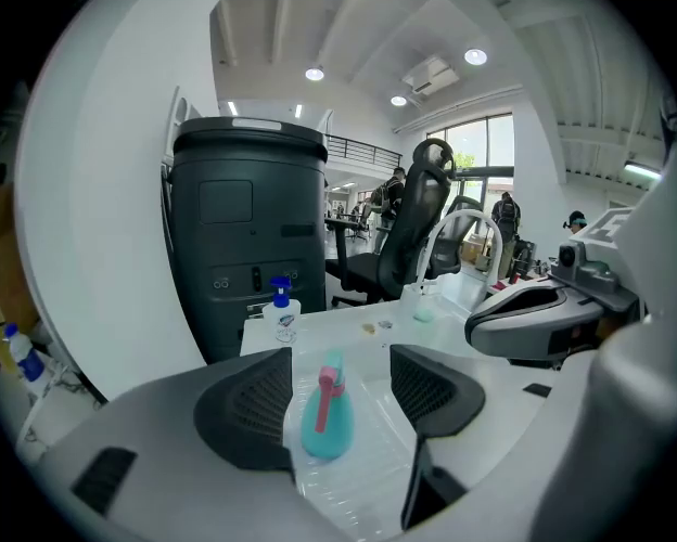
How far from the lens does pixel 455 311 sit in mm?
501

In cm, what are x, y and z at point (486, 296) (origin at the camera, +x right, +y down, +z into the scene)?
(89.4, 15.7, 77.9)

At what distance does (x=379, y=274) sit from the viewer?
72.7cm

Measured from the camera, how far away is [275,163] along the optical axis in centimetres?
40.6

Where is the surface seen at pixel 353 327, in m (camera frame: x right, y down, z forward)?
(0.039, 0.152, 0.420)

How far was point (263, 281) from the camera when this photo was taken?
1.678 feet

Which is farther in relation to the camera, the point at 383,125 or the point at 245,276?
the point at 383,125

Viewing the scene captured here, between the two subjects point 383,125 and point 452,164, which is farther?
point 383,125

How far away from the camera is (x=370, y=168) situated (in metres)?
4.796

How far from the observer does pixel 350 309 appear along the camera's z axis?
0.473 m

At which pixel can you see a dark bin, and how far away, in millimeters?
[251, 232], 444 millimeters

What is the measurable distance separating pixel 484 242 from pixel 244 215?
4.694 m

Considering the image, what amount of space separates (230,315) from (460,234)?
1486 mm

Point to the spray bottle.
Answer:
(327, 418)

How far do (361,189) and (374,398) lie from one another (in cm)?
598.6

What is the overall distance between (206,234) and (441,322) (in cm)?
76.9

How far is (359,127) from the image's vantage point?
4.114 m

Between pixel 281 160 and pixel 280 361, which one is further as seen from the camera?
pixel 281 160

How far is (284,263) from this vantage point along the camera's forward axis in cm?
53.3
